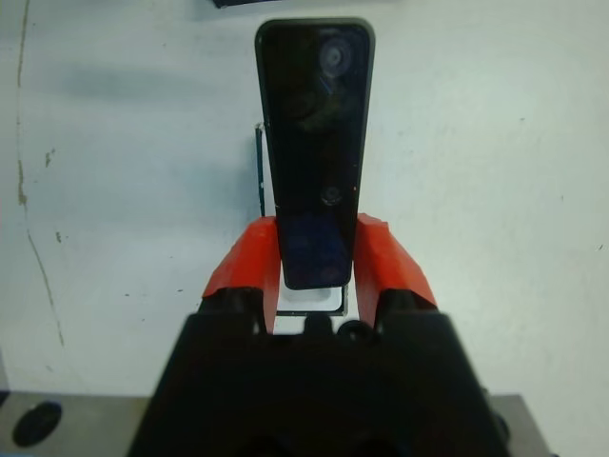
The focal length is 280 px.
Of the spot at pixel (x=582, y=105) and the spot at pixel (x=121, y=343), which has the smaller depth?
Weighing the spot at pixel (x=582, y=105) against the spot at pixel (x=121, y=343) for camera distance, the nearer is the spot at pixel (x=582, y=105).
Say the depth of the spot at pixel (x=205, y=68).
Seen from the camera, the spot at pixel (x=205, y=68) lies at a depth of 0.17 metres.
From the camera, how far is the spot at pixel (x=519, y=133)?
The spot at pixel (x=519, y=133) is at a depth of 0.17 metres.
